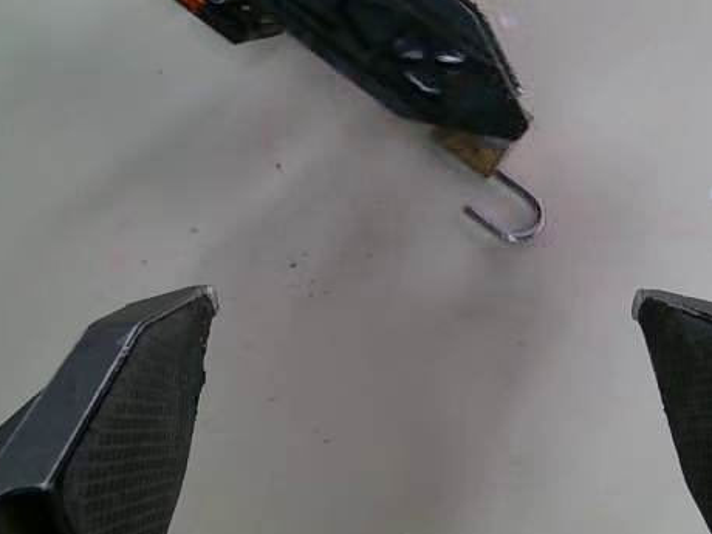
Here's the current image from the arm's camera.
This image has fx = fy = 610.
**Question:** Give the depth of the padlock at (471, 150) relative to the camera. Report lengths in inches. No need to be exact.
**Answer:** 8 in

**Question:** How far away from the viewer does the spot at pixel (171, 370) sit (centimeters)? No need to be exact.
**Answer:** 8 cm

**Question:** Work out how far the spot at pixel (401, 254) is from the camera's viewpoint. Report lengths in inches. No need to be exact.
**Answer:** 7 in

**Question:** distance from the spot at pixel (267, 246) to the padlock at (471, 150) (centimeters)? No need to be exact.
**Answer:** 7 cm

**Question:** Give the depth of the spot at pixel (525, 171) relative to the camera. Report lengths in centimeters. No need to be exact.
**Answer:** 20 cm

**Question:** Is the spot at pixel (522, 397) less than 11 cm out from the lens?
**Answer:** Nope

